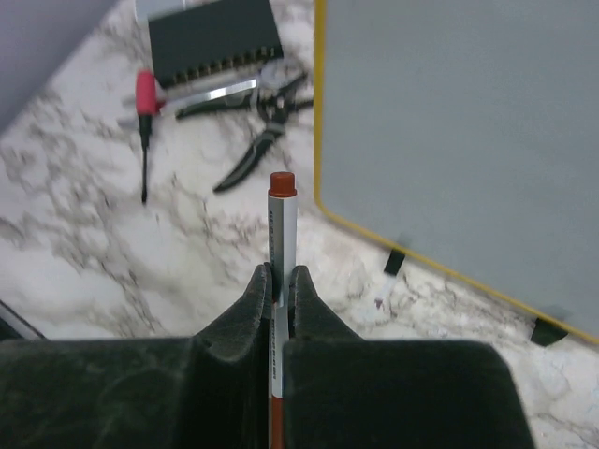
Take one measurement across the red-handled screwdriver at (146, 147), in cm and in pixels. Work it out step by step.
True span ≈ 15.5 cm
Edge pixels: (146, 70), (146, 199)
Apparent span = 199 − 70 = 129 px
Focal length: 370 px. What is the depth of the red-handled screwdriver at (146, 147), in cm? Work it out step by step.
Distance from the camera = focal length × true span ÷ apparent span = 370 × 15.5 ÷ 129 = 44.5 cm
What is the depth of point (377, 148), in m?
0.25
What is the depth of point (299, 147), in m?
0.41
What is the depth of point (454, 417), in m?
0.03
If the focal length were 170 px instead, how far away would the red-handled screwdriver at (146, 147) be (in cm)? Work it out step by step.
Distance from the camera = focal length × true span ÷ apparent span = 170 × 15.5 ÷ 129 = 20.4 cm
